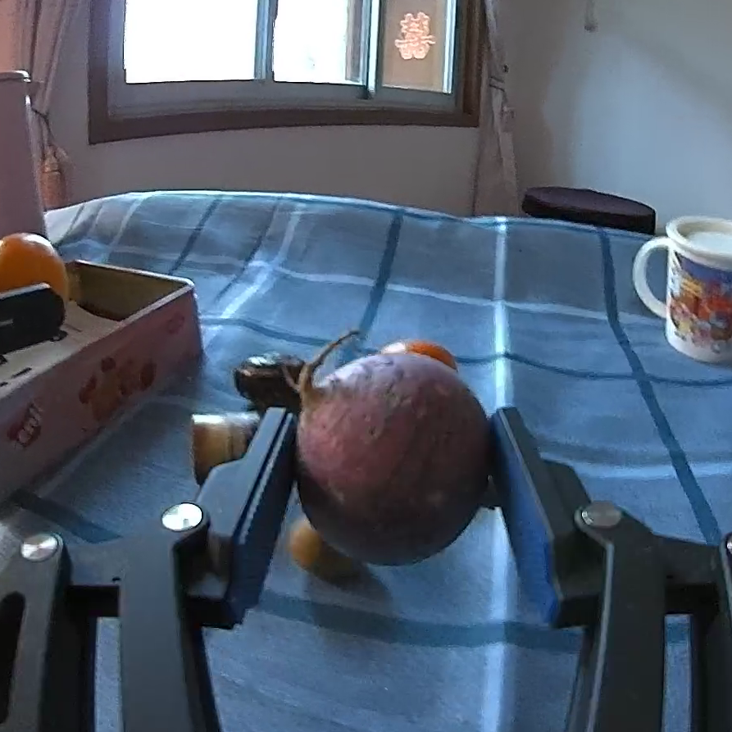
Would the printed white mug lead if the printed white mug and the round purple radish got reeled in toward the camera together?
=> no
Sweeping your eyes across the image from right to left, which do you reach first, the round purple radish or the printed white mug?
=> the printed white mug
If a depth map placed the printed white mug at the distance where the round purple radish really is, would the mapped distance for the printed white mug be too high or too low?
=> too low
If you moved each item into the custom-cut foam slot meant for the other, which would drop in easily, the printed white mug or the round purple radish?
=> the round purple radish
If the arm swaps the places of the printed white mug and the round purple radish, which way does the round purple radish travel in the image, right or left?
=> right
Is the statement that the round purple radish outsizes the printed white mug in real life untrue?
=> yes
